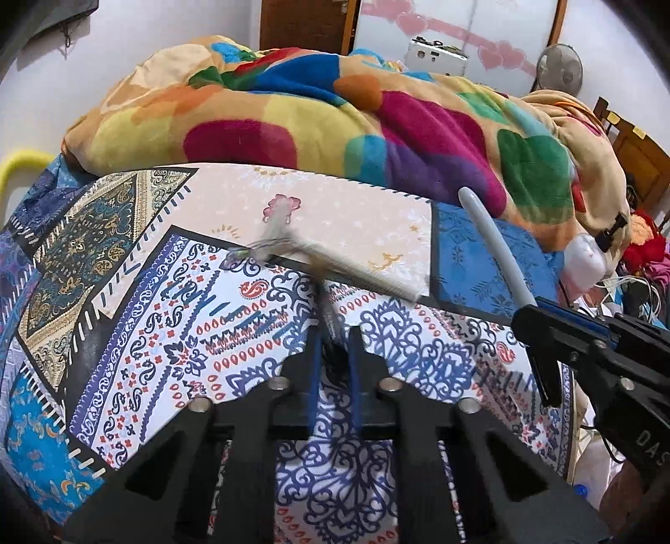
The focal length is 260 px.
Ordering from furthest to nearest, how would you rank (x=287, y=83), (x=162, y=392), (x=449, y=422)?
(x=287, y=83)
(x=162, y=392)
(x=449, y=422)

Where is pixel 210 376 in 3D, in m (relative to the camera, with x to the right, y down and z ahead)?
(-0.066, 0.055, 0.114)

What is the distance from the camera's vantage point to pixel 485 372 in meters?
0.128

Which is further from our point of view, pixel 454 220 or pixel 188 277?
pixel 454 220

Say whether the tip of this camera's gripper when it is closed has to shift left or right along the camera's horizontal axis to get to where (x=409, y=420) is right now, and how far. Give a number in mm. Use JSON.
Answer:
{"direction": "right", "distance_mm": 21}

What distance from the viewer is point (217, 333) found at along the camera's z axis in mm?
129

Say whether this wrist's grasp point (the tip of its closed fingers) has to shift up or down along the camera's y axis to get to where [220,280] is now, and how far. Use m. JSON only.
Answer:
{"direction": "up", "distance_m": 0.029}

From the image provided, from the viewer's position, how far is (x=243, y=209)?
0.185 m

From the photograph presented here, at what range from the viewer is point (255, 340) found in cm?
12.9

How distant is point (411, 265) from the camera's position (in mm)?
170

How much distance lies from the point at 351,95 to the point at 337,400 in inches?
12.60

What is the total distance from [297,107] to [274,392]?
0.294 meters

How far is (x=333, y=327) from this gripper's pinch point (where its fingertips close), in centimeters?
0.5

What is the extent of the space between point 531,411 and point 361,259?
0.159 metres

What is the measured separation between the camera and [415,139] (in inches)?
9.87

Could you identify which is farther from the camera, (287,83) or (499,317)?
(287,83)

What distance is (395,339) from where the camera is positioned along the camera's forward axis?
0.453 ft

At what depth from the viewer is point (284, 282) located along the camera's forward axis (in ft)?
0.499

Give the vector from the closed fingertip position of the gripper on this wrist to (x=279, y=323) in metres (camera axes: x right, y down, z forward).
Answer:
(-0.031, -0.006, 0.006)

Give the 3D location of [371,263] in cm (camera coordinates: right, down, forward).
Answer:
(2.3, -0.4, 16.6)

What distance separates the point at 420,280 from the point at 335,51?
242.7 centimetres

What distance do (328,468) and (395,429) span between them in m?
0.059

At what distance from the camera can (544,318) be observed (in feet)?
0.278

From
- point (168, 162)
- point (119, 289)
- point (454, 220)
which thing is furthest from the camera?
point (168, 162)

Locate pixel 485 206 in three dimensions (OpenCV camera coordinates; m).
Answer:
(0.166, -0.071, 0.245)

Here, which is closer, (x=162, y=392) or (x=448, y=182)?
(x=162, y=392)

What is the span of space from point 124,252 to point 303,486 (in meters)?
0.201
